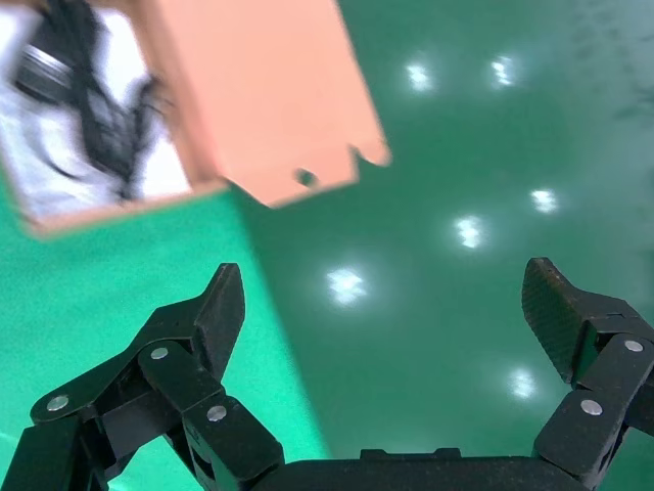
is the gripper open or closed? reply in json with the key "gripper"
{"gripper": "open"}
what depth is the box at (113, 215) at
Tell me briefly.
The range from the camera to the box at (113, 215) is 0.449 metres.
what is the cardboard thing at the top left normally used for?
storing or shipping things
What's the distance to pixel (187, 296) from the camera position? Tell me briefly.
The camera is separated from pixel (187, 296) by 0.474 metres.
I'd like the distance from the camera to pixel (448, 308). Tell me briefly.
Pixel (448, 308) is at a depth of 0.692 metres.
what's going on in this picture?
a black two-fingered gripper is over a shiny dark green surface and a brighter green area, with an open cardboard box holding black cables at the top left.
